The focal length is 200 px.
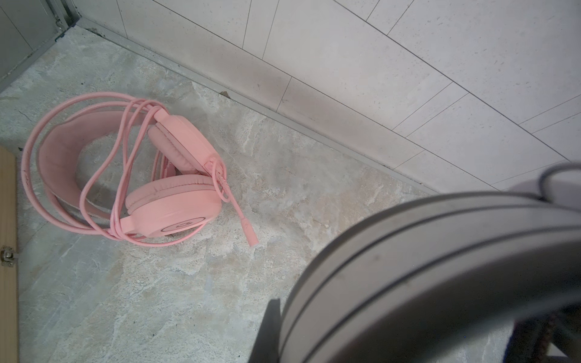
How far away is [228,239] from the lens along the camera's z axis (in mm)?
313

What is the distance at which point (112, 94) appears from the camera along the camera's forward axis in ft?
0.923

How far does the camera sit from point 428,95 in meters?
0.355

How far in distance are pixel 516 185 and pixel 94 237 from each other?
0.834 meters

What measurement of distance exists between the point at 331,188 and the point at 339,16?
262 mm

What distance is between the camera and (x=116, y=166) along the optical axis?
0.293 m

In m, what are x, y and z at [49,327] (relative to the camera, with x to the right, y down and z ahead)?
(-0.252, 0.136, 0.218)

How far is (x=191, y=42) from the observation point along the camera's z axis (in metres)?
0.367

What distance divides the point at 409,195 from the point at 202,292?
19.21 inches

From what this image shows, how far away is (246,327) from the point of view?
28.4 centimetres

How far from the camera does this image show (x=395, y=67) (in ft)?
1.082

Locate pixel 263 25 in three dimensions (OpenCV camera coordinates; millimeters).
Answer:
(-27, -248, 320)

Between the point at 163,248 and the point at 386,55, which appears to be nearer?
the point at 163,248

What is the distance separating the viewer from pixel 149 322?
9.82 inches

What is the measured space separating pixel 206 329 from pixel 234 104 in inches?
14.01

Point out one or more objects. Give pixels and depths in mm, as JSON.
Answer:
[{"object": "pink headset", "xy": [169, 200], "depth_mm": 209}]

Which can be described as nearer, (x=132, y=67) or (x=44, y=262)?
(x=44, y=262)

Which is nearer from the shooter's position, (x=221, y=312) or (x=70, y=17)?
(x=221, y=312)
